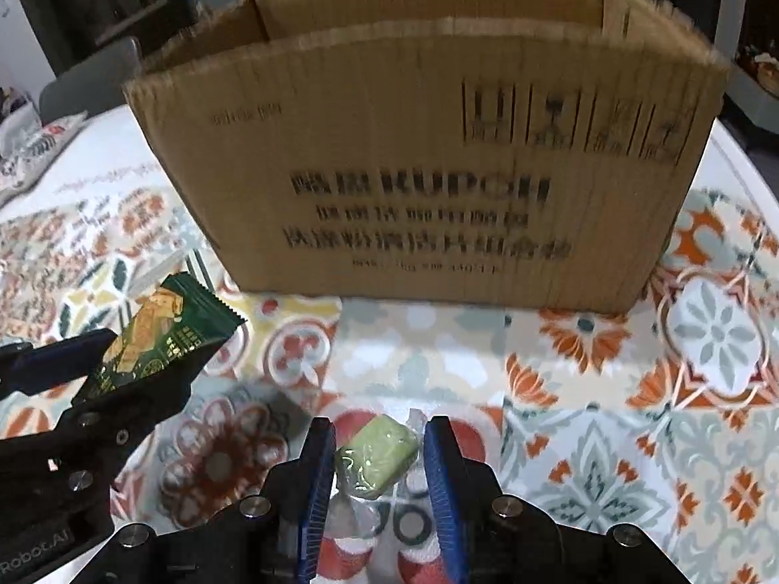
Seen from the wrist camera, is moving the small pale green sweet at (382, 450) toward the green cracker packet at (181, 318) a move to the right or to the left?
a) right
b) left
b
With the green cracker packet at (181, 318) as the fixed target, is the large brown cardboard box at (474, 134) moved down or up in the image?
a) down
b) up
a
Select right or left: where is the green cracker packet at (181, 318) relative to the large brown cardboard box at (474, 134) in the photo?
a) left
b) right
a
